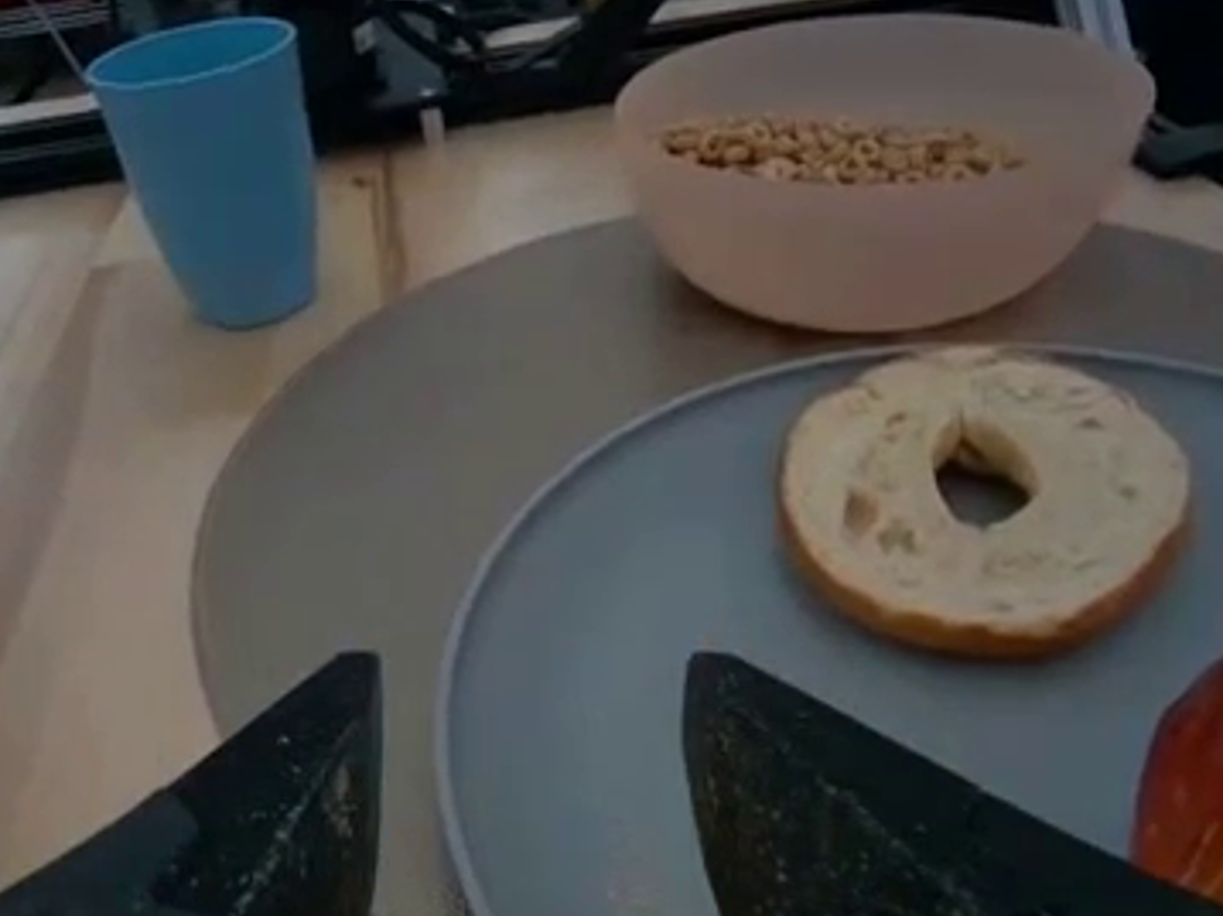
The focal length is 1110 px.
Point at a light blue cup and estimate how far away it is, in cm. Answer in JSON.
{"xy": [196, 87], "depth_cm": 37.8}
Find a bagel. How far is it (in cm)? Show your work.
Position in the image: (1009, 589)
Opposite edges: (780, 502), (1187, 502)
Size in the image = 1187 - 780 = 407 px
Physical size ≈ 9.4 cm
Distance from the camera = focal length × physical size / size in the image = 1110 × 9.4 / 407 = 25.6 cm
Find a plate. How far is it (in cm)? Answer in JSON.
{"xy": [637, 575], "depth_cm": 28.5}
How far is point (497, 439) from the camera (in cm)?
35.9
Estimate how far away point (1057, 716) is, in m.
0.24
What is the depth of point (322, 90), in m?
0.58
